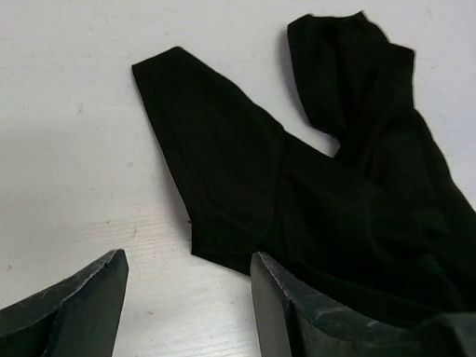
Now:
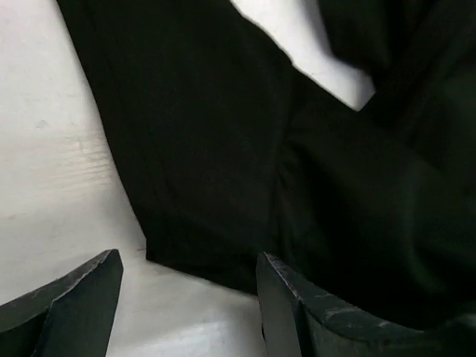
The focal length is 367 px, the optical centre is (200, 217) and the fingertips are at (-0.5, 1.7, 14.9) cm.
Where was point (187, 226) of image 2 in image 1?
[219, 226]
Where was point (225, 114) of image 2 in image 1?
[243, 159]
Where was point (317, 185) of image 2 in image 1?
[304, 204]
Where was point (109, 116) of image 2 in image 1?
[173, 159]
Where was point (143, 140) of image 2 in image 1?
[195, 173]
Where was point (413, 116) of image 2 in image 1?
[364, 160]
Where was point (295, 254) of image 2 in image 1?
[295, 247]
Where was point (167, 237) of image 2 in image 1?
[207, 231]
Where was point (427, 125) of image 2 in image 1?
[374, 166]
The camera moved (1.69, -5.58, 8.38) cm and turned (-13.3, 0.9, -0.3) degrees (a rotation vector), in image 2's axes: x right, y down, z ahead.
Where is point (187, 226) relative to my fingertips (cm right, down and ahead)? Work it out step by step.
In image 1: (219, 226)
Lens distortion: small
With the camera's turn undone = (219, 226) rotated by (13.3, -0.9, 0.3) degrees = (214, 140)
Disparity in y = 140 - 226 = -86 px
Pixels from centre = 140 - 217 = -77 px
Depth = (focal length · move down - pixels from centre · move ahead) / disparity = (367 · (-5.58) - (-77) · 8.38) / (-86) = (-2047.86 - (-645.26)) / (-86) = -1402.6 / (-86) = 16.3 cm
Right of the camera = (x - centre x) · depth / focal length = (187 - 200) · 16.3 / 367 = -0.6 cm
Down from the camera = (y - centre y) · depth / focal length = (226 - 217) · 16.3 / 367 = 0.4 cm
From the fingertips = (right, down, depth) - fingertips = (-0.6, 0.4, 16.3) - (-0.5, 1.7, 14.9) = (-0.1, -1.3, 1.4) cm
Between the fingers? no
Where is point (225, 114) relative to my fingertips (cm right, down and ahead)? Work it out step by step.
In image 1: (243, 159)
Lens distortion: small
With the camera's turn undone = (243, 159) rotated by (13.3, -0.9, 0.3) degrees = (240, 67)
Disparity in y = 67 - 114 = -47 px
Pixels from centre = 67 - 217 = -150 px
Depth = (focal length · move down - pixels from centre · move ahead) / disparity = (367 · (-5.58) - (-150) · 8.38) / (-47) = (-2047.86 - (-1257)) / (-47) = -790.86 / (-47) = 16.8 cm
Right of the camera = (x - centre x) · depth / focal length = (225 - 200) · 16.8 / 367 = 1.1 cm
Down from the camera = (y - centre y) · depth / focal length = (114 - 217) · 16.8 / 367 = -4.7 cm
From the fingertips = (right, down, depth) - fingertips = (1.1, -4.7, 16.8) - (-0.5, 1.7, 14.9) = (1.6, -6.4, 1.9) cm
Between the fingers? no
